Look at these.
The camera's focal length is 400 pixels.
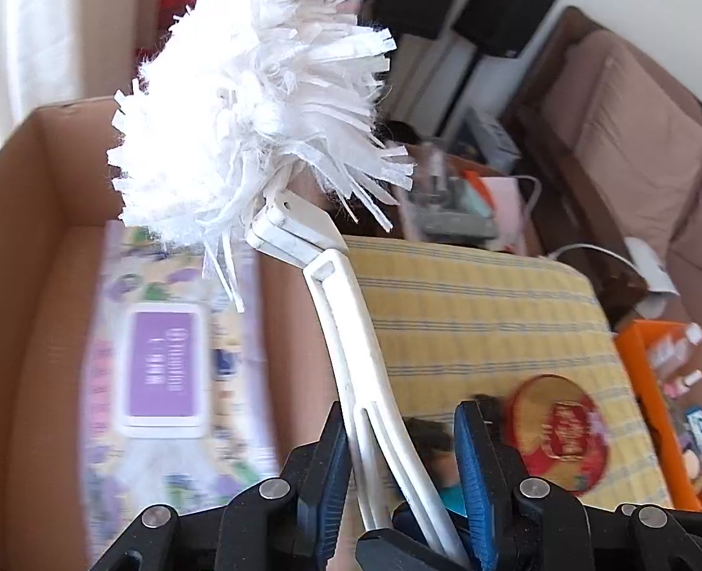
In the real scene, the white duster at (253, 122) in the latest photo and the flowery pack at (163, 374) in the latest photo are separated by 0.201m, point to point.
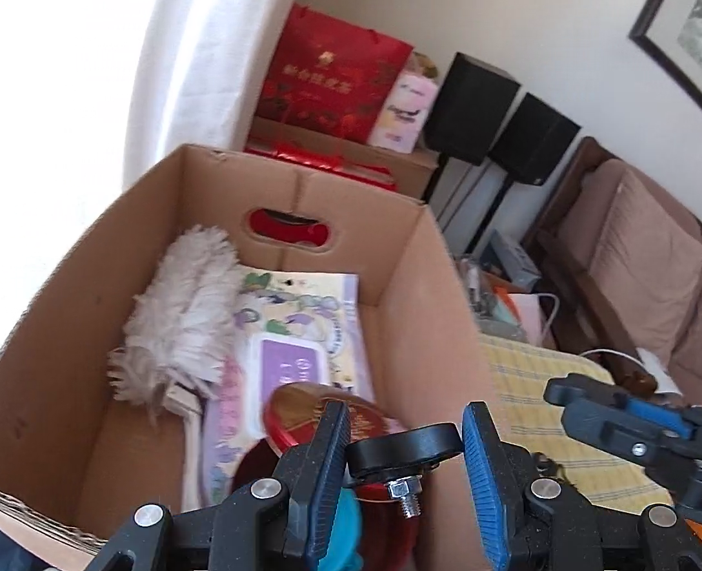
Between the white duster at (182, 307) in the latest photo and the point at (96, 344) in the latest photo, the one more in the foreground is the point at (96, 344) in the latest photo.
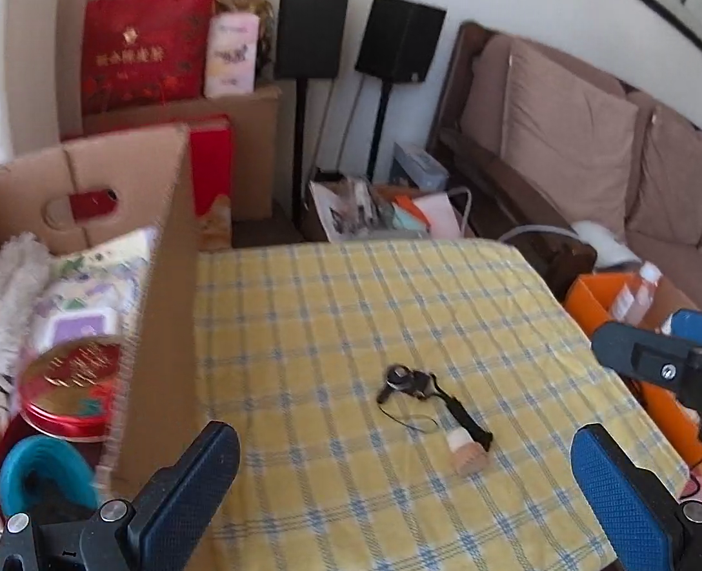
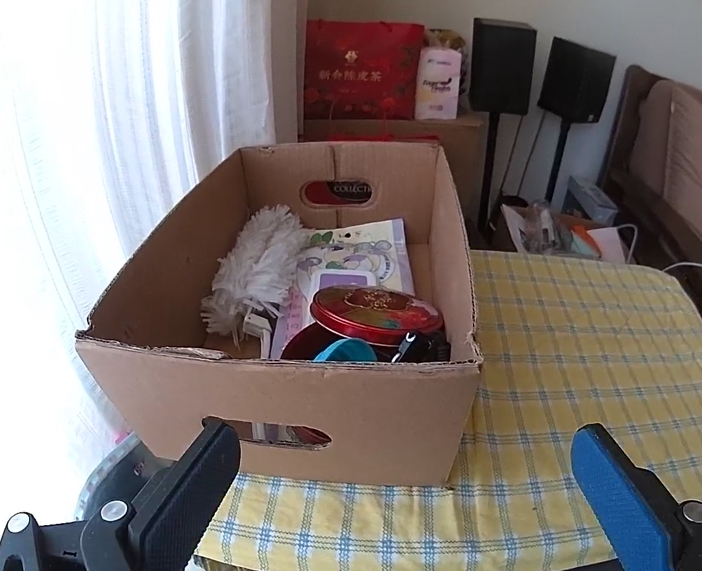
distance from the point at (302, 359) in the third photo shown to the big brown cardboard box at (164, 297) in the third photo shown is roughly 0.147m
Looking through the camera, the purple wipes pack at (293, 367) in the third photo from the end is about 0.317m away.
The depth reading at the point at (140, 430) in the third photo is 0.129m.
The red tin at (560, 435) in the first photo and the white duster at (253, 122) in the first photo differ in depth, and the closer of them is the white duster.
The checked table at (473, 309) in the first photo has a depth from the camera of 0.404m.
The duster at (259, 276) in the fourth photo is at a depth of 0.397m.
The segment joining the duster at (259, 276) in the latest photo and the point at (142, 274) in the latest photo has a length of 0.129m.
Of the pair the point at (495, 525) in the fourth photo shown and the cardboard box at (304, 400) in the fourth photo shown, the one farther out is the point at (495, 525) in the fourth photo shown.
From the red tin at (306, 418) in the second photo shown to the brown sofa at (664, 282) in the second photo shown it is 1.261m.
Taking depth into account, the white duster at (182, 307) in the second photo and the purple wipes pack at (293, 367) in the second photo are 0.103m apart.
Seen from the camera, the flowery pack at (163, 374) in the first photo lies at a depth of 0.250m.
